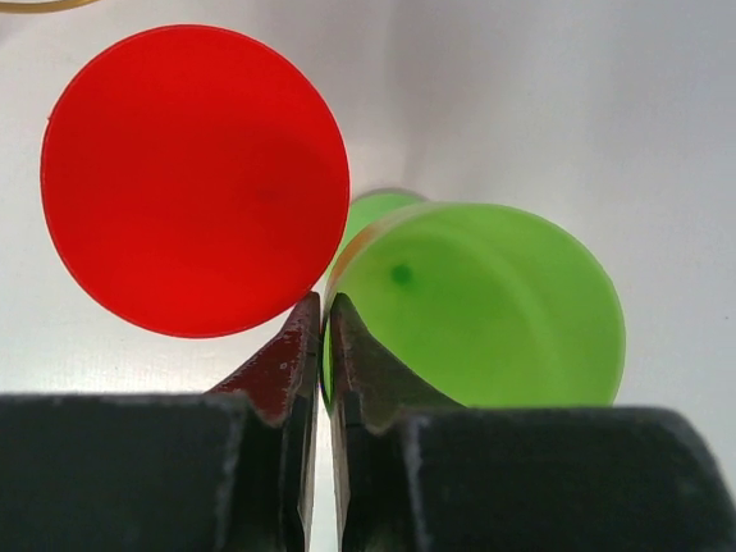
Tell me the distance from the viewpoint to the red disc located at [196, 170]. The red disc located at [196, 170] sits about 13.6 centimetres away.
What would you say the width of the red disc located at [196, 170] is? Probably around 8.3 centimetres.
